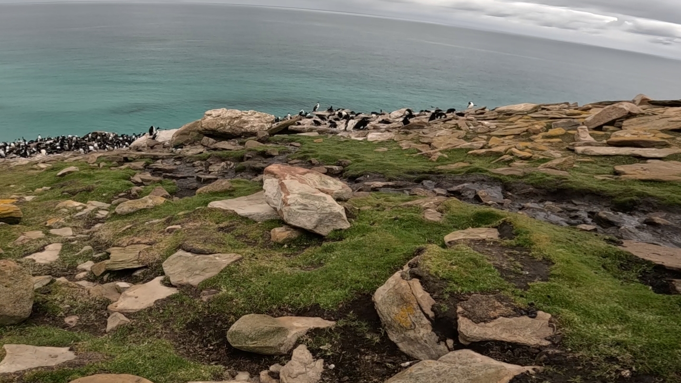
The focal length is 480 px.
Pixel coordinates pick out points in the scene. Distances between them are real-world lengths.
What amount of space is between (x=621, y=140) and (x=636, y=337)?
1483cm

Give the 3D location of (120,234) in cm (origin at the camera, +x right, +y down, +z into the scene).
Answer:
(-653, 128, 1370)

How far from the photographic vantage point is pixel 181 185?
1967 centimetres

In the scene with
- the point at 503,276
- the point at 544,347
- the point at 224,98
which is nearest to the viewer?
the point at 544,347

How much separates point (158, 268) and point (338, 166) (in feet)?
35.0

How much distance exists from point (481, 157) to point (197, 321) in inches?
585

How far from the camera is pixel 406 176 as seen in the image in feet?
62.5

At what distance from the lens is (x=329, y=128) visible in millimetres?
31808

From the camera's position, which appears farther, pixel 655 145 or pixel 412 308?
pixel 655 145

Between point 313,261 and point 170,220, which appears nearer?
point 313,261

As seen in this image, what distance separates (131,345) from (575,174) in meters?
15.3

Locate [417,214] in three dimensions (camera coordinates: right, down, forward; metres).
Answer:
(2.00, 0.59, 13.33)

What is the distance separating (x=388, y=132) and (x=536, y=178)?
41.9 feet

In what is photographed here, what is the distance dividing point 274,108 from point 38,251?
57707 mm

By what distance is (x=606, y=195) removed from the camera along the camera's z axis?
1587cm

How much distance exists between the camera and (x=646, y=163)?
1852cm

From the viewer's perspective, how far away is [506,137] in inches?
942

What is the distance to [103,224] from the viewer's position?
14713mm

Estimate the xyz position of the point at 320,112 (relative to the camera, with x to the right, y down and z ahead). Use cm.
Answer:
(-176, -641, 3878)

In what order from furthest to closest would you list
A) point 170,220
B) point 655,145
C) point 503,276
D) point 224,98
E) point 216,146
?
point 224,98 > point 216,146 > point 655,145 > point 170,220 > point 503,276

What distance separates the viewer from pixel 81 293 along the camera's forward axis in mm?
10567

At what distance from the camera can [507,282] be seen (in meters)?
9.74

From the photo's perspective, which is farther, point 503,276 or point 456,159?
point 456,159
